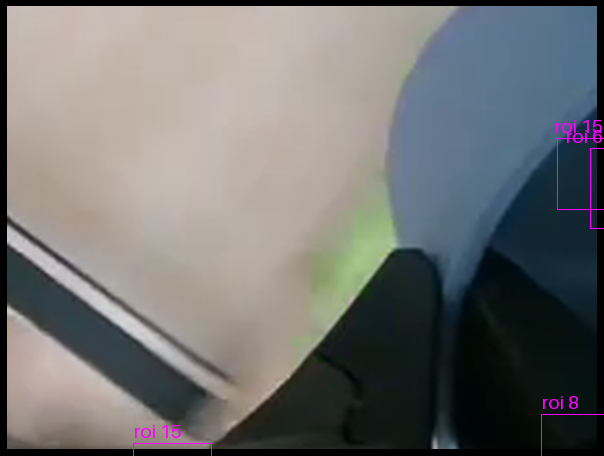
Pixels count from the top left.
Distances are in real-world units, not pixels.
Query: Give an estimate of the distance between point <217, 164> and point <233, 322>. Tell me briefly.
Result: approx 2.6 inches
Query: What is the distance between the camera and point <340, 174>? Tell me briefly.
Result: Roughly 14.0 inches.
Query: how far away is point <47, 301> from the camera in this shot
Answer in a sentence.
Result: The camera is 14.8 inches from point <47, 301>.
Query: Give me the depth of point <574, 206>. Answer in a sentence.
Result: It's about 6.9 inches away.
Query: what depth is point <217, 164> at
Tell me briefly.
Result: Estimated at 14.2 inches.
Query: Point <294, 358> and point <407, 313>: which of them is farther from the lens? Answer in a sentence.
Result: Point <294, 358> is further away.
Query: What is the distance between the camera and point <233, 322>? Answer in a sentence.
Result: It's 14.5 inches away.
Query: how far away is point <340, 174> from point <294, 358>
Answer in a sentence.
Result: I get 3.2 inches.
